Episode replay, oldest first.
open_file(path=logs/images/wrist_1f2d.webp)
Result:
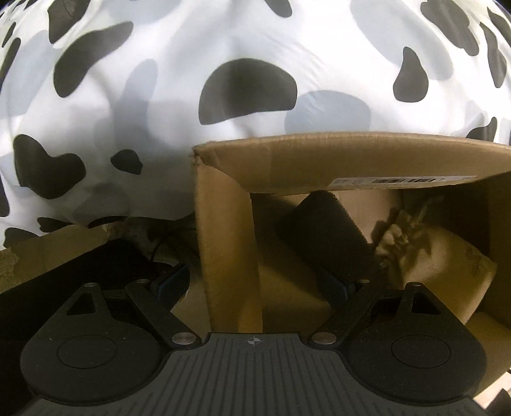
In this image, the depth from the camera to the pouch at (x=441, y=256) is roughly 170 millimeters.
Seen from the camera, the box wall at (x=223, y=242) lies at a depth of 91 millimeters.
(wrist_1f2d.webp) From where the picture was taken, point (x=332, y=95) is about 107 millimeters away.
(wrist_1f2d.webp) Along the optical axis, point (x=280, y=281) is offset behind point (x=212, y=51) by 134 millimeters.
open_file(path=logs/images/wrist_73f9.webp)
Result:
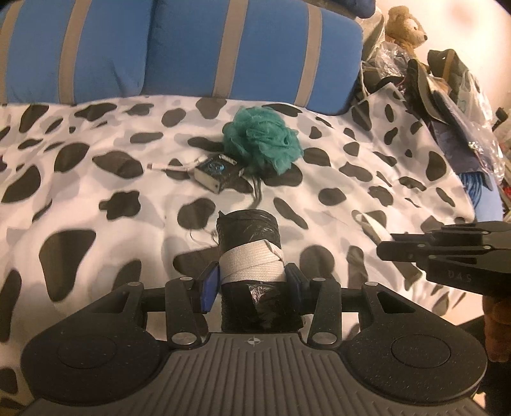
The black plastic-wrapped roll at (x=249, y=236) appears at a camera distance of 142 millimeters.
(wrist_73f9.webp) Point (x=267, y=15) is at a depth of 429 millimeters.
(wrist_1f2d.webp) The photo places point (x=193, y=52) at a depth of 95 millimeters.
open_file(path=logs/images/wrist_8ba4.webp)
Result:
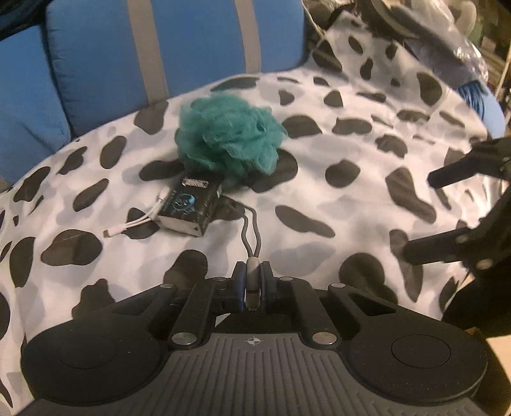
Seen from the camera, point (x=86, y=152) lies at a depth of 318 millimeters.
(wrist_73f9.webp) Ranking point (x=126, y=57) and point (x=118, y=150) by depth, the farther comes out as point (x=126, y=57).
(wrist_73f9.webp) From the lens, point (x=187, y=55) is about 443 millimeters away.
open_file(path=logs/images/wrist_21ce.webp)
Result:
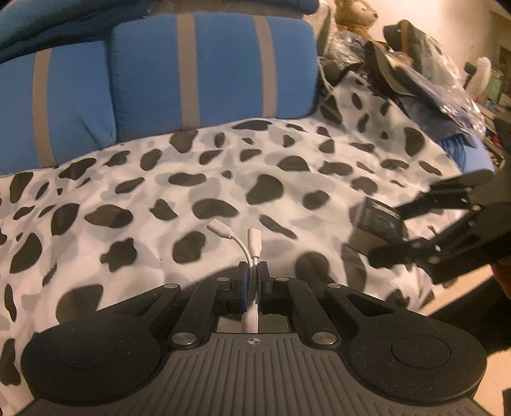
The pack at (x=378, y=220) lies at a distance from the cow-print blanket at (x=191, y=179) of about 348 millimeters.
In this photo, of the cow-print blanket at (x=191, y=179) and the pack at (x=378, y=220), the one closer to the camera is the pack.
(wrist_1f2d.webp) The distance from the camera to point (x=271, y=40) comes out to 94 millimeters.
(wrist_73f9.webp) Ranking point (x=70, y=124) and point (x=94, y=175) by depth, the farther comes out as point (x=70, y=124).
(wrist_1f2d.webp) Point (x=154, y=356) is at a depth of 52 millimeters.
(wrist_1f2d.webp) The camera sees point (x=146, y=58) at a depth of 94 millimeters.
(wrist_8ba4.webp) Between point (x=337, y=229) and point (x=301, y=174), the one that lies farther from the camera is point (x=301, y=174).
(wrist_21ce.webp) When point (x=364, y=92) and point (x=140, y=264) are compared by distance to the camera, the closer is point (x=140, y=264).
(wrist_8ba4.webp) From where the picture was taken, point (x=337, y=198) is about 274 millimeters away.
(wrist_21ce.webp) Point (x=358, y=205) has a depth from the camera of 390 millimeters.
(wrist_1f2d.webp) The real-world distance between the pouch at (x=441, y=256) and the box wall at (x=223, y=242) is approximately 206 millimeters.
